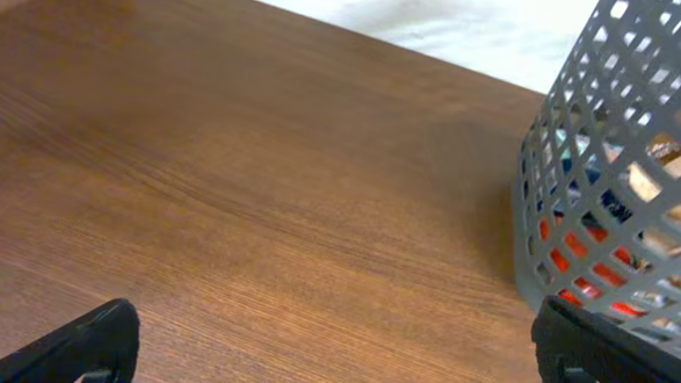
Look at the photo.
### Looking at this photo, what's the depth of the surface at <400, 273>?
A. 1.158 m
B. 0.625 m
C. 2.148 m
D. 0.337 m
D.

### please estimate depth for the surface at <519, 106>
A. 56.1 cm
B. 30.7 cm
A.

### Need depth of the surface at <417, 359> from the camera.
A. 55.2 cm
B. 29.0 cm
B.

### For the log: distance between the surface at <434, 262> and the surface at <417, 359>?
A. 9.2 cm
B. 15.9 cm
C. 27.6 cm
A.

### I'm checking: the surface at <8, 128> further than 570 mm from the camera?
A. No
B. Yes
A.

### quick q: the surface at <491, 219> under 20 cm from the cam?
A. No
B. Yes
A.

